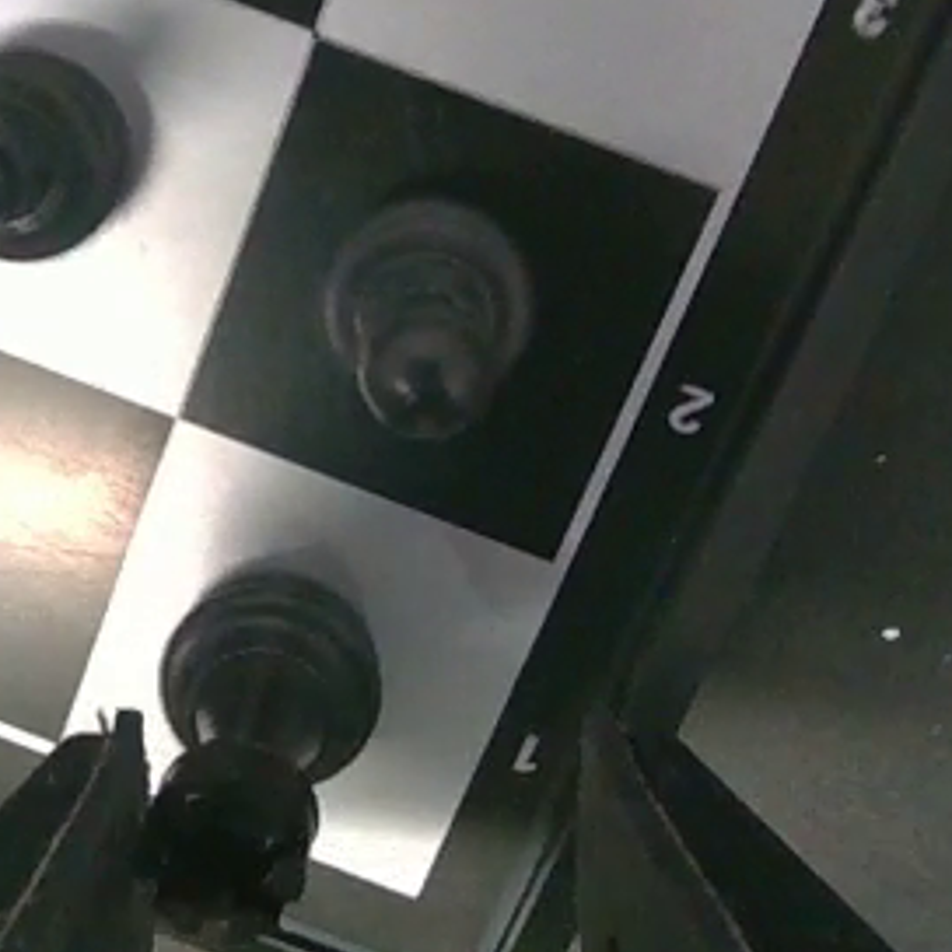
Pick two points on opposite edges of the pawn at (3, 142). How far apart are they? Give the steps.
Real size ≈ 1.5 cm
Edge pixels: (3, 50), (3, 257)
Apparent size = 257 - 50 = 207 px
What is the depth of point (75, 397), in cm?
10.8
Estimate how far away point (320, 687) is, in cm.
10.4
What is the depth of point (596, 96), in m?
0.098
